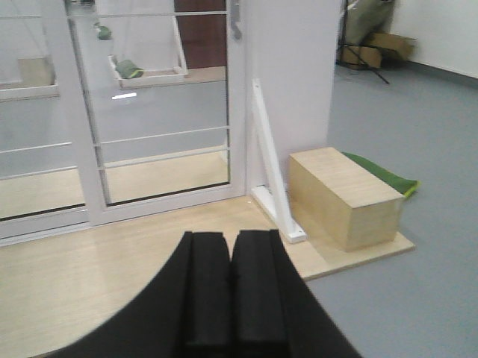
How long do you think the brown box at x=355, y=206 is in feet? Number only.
1.7
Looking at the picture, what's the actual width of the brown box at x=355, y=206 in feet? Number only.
1.0
